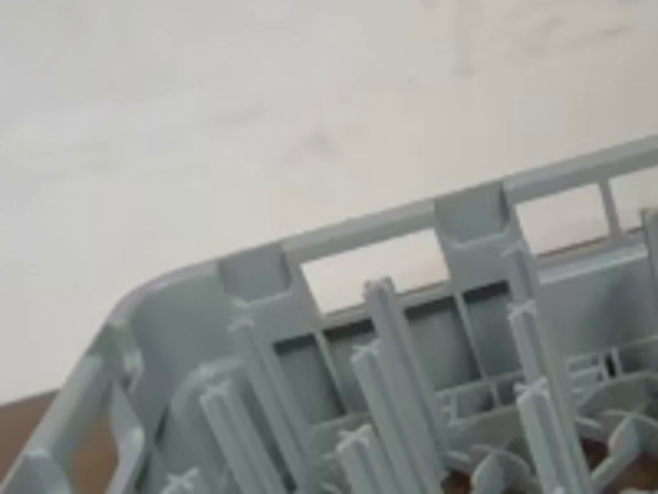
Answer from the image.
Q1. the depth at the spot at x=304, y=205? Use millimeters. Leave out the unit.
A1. 622

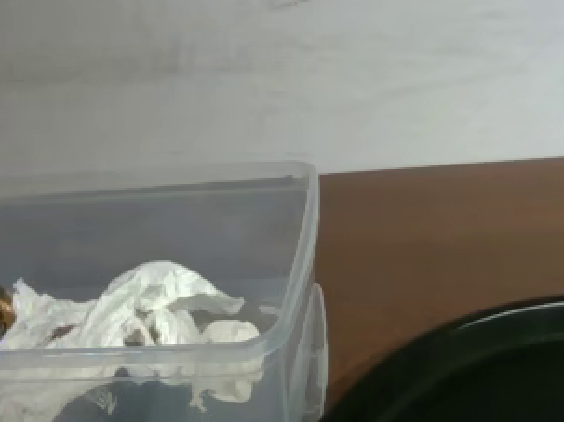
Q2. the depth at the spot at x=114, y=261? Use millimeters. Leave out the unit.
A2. 442

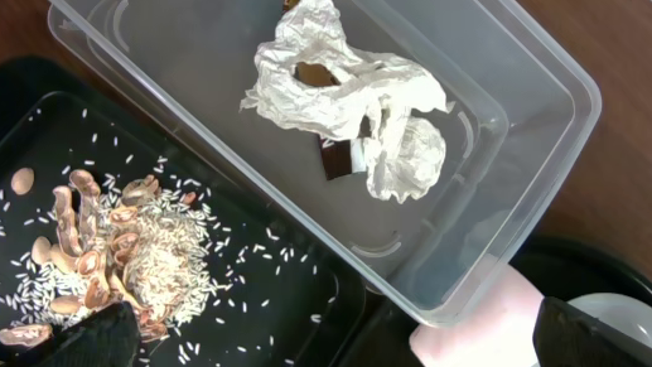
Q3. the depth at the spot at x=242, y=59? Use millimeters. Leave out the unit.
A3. 315

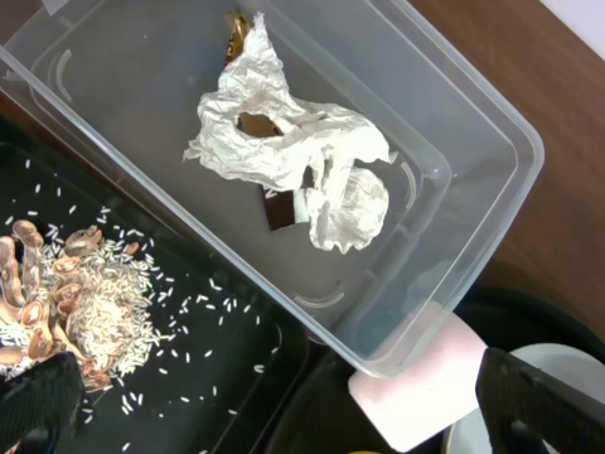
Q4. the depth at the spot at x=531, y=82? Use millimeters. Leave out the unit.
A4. 410

